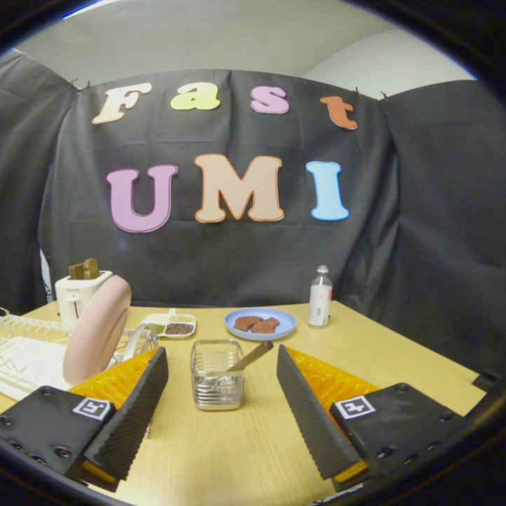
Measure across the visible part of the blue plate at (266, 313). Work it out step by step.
Physical span ≈ 20.3 cm
Opposite edges: (225, 324), (295, 324)
Span in pixels = 295 - 225 = 70 px
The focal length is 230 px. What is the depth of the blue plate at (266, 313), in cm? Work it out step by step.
Distance from the camera = focal length × physical span / span in pixels = 230 × 20.3 / 70 = 66.7 cm
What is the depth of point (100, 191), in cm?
77.6
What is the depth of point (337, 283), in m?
0.946
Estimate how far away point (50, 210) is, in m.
0.750
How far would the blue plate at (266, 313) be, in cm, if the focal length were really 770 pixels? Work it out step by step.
Distance from the camera = focal length × physical span / span in pixels = 770 × 20.3 / 70 = 223.3 cm
